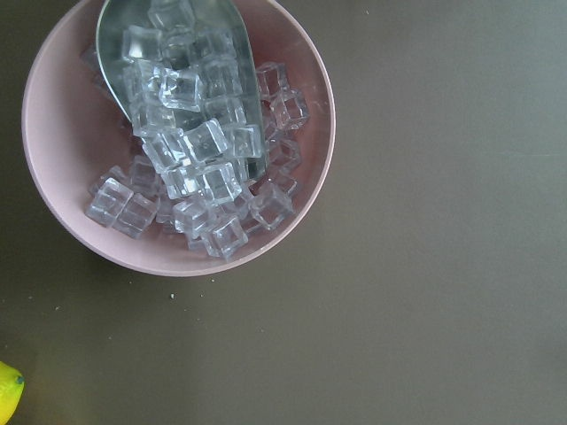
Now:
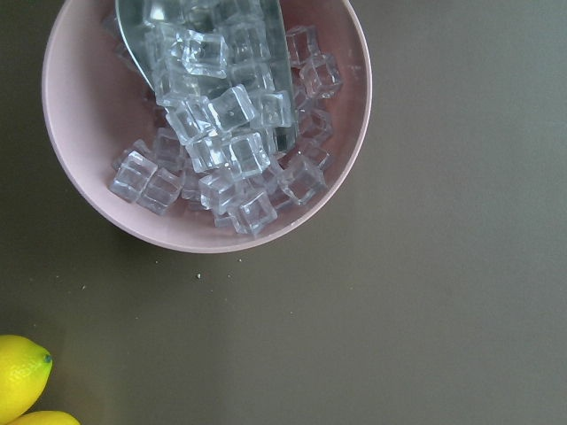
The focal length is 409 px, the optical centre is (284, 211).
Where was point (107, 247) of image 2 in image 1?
[81, 268]
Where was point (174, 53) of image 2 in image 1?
[151, 86]
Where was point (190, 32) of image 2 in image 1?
[166, 69]
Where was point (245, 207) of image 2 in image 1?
[218, 232]
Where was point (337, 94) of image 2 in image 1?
[305, 125]
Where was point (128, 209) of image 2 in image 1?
[104, 233]
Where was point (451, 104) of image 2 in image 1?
[411, 135]
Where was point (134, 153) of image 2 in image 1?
[110, 180]
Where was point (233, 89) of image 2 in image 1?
[207, 124]
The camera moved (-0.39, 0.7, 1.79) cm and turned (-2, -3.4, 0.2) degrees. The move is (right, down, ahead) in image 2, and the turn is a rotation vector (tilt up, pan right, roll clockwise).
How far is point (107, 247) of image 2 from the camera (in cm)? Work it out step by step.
In image 1: (81, 268)
Lens distortion: small
Without the rotation = (81, 268) rotated by (2, 3.4, -0.2) degrees = (111, 253)
Disparity in y = 253 - 247 = 6 px, too small to triangulate
Depth ≈ 34.8 cm
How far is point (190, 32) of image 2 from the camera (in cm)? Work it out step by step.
In image 1: (166, 69)
Lens distortion: small
Without the rotation = (166, 69) rotated by (2, 3.4, -0.2) degrees = (190, 55)
Disparity in y = 55 - 32 = 23 px
Pixels from centre = 55 - 211 = -156 px
Depth = (focal length * move down - pixels from centre * move ahead) / disparity = (409 * 0.7 - (-156) * 1.79) / 23 = (286.3 - (-279.24)) / 23 = 565.54 / 23 = 24.6 cm
